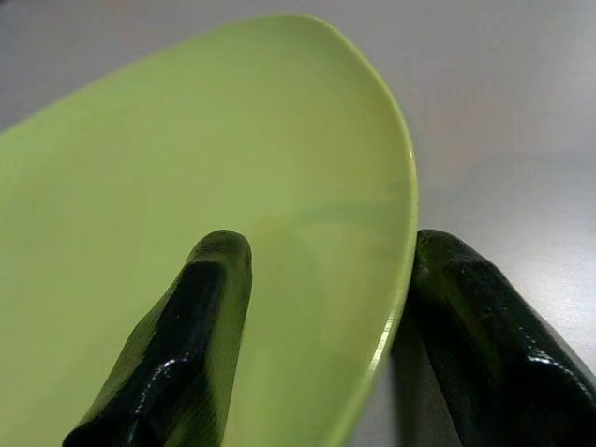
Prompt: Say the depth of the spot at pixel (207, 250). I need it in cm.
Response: 8.3

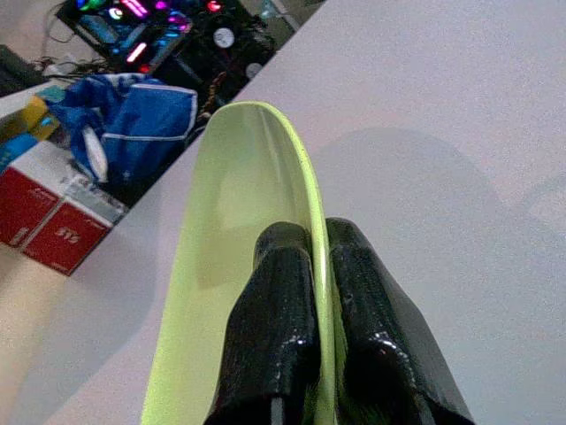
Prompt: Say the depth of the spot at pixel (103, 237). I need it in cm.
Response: 74.1

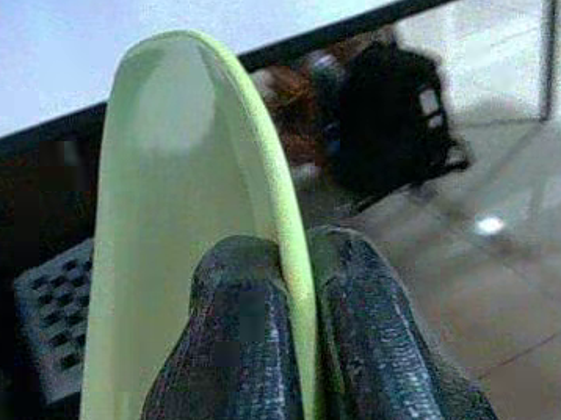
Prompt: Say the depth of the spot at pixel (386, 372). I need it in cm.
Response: 6.3

